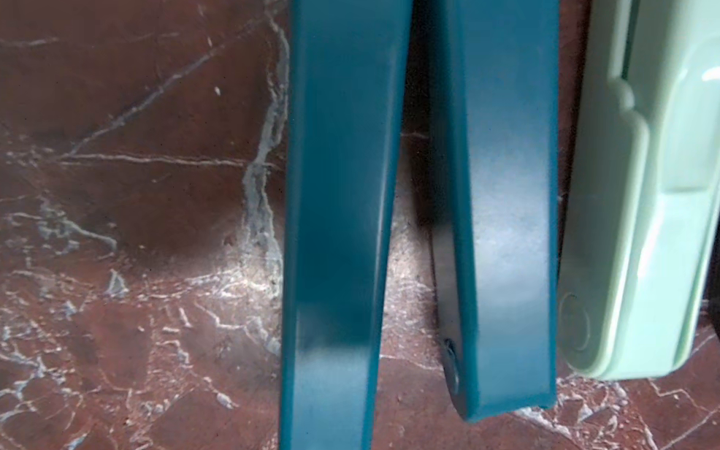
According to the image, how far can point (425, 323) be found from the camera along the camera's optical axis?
17.0 centimetres

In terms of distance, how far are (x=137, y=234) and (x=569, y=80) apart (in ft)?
0.458

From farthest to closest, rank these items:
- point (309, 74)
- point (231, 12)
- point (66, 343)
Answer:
point (66, 343) > point (231, 12) > point (309, 74)

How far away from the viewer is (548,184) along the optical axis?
12.8 cm

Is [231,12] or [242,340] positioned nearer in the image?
[231,12]

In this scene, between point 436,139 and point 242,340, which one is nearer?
point 436,139

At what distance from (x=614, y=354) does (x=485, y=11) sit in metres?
0.101

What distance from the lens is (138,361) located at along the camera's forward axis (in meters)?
0.159

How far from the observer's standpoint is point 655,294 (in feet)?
0.478

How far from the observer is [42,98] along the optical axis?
13.1cm

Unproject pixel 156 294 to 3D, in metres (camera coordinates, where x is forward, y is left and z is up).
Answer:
(0.153, 0.065, -0.021)

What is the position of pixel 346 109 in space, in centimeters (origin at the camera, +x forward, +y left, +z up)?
(11.3, 0.3, 2.5)

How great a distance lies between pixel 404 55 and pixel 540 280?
0.217 ft

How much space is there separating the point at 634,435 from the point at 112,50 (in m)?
0.221

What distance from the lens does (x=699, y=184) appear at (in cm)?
13.6

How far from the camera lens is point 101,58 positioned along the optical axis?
0.130 m

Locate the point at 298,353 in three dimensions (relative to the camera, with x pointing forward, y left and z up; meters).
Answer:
(0.127, 0.016, -0.031)

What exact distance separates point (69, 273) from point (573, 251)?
159 mm

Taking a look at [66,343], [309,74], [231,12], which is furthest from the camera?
[66,343]

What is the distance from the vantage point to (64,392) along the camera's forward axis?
0.158 m

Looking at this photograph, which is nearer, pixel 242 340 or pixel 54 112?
pixel 54 112

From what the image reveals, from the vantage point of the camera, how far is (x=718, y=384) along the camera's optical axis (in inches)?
7.65
